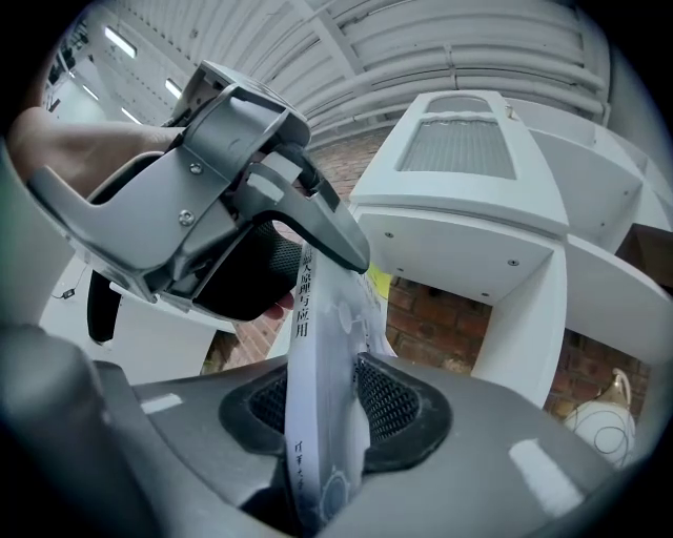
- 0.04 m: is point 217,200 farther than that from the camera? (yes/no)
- yes
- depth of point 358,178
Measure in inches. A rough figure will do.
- 33 in
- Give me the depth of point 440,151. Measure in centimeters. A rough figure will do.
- 21 cm
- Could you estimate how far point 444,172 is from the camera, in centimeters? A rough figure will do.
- 17 cm
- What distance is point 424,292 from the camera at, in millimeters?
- 420 mm
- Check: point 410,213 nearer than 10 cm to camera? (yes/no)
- no
